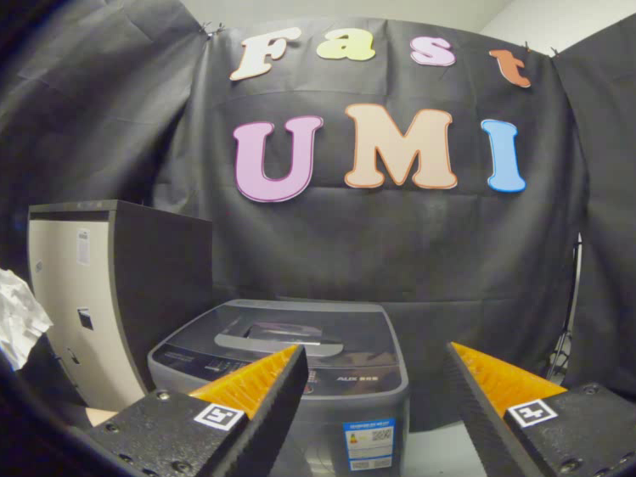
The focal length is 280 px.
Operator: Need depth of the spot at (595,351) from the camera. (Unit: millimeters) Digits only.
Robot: 357
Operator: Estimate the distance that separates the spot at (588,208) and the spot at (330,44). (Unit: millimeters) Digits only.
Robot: 700
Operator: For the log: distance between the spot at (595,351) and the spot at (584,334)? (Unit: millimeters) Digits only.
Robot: 102
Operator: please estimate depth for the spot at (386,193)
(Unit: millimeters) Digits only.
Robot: 425
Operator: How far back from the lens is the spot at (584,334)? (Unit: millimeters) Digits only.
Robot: 366
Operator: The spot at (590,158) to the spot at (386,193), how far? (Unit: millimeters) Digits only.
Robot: 516
